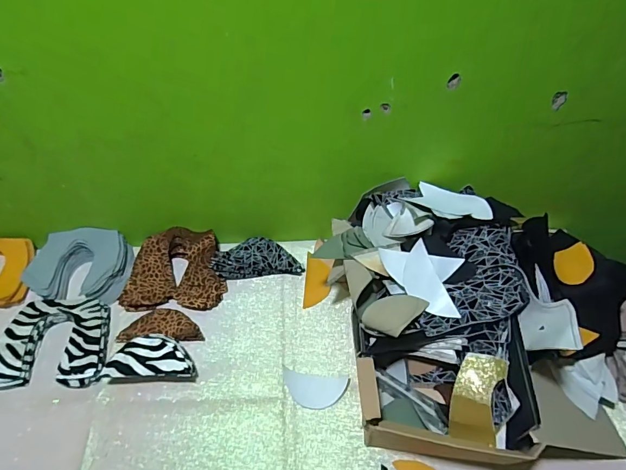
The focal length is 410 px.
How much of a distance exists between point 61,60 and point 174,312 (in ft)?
1.22

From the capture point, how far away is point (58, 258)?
27.19 inches

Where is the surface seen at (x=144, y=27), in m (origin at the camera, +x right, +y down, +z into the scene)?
(-0.184, -0.226, 0.447)

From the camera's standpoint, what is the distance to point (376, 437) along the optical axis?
495 mm

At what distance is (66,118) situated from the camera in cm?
52.6

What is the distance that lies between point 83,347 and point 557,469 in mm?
655

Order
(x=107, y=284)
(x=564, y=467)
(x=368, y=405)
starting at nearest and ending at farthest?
1. (x=368, y=405)
2. (x=564, y=467)
3. (x=107, y=284)

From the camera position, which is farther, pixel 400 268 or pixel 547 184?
pixel 547 184

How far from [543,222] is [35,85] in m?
0.66

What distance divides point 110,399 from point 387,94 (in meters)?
0.56

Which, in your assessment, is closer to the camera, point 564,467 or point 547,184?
point 564,467

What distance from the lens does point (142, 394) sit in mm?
578

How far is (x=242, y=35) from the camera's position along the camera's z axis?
1.623 ft

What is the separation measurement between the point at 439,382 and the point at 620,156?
447mm

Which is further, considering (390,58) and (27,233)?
(27,233)

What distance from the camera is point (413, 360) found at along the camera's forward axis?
1.803 ft

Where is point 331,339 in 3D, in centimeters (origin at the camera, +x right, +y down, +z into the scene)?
(2.9, 16.1, 63.1)

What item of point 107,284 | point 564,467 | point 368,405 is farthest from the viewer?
point 107,284

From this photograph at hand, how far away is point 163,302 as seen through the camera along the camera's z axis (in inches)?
26.06

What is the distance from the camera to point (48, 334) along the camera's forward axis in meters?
0.63

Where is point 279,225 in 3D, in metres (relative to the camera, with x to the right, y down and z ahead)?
(-0.061, -0.017, 0.732)

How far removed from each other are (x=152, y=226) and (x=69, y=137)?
0.21 m

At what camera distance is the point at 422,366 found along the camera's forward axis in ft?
1.80
